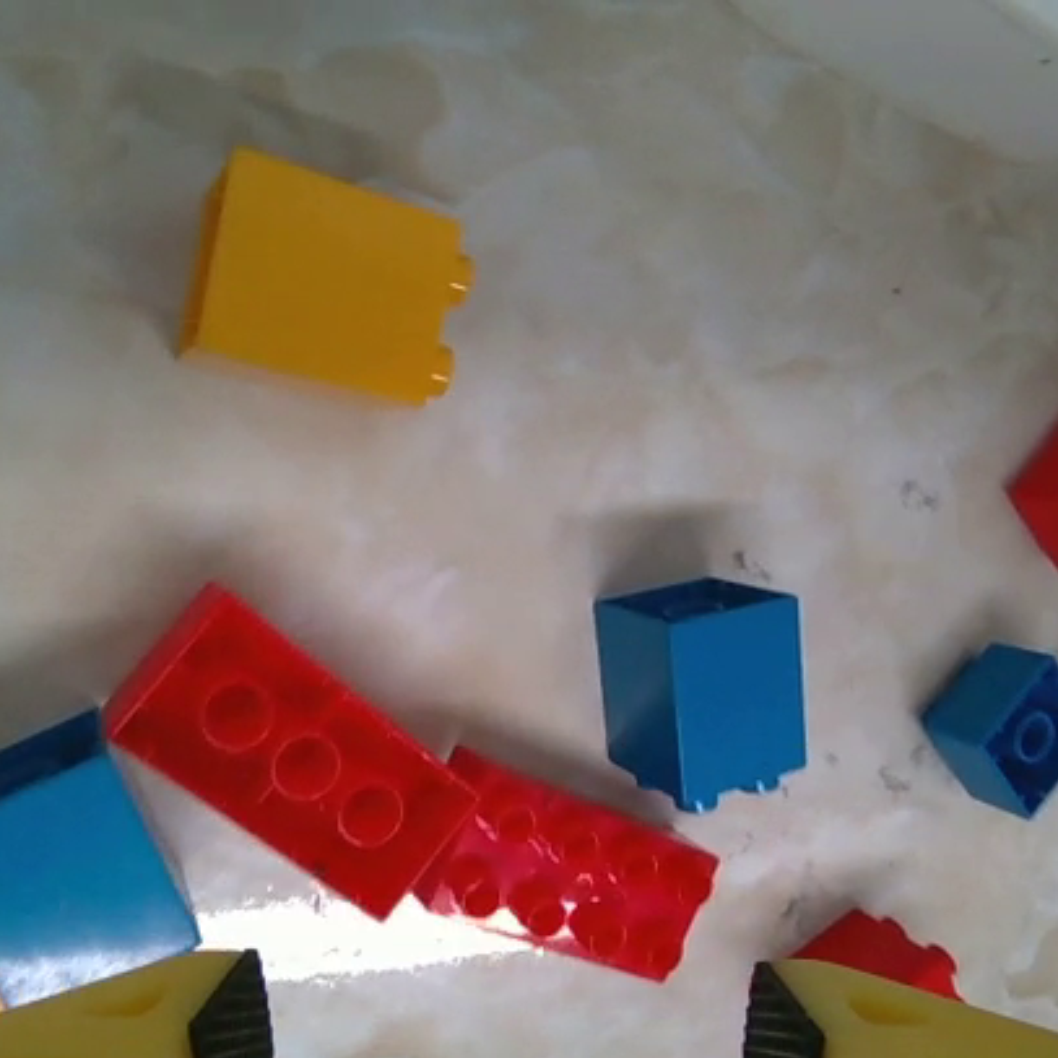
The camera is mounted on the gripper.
If someone accidentally deleted half the image and the blue brick at (700,656) survived, which half went, right or left?
left
Suppose a light puff of air blows the yellow lego at (328,279) slightly toward the camera's left. Do the yellow lego at (328,279) and the blue brick at (700,656) end up closer together or further apart?
further apart
Where would you grab the yellow lego at (328,279), its left or right side, to pull it in toward the middle of the image?
right
